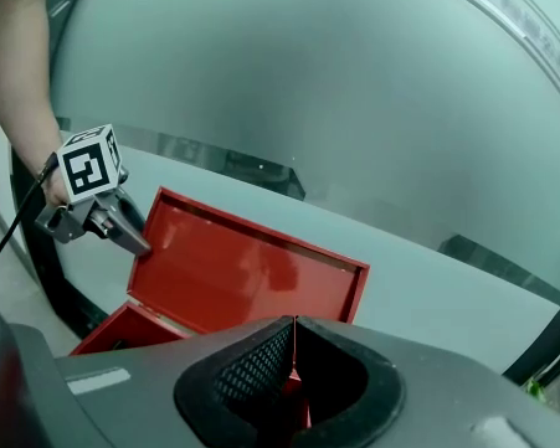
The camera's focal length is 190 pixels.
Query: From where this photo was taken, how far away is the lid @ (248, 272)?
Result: 27.2 centimeters, roughly.
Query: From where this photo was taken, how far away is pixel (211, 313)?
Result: 26.7 centimeters, roughly.
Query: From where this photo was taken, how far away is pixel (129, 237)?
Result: 23.0 centimeters, roughly.
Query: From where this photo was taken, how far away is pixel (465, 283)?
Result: 27.5 centimeters, roughly.
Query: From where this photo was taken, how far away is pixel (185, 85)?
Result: 25.0 centimeters, roughly.
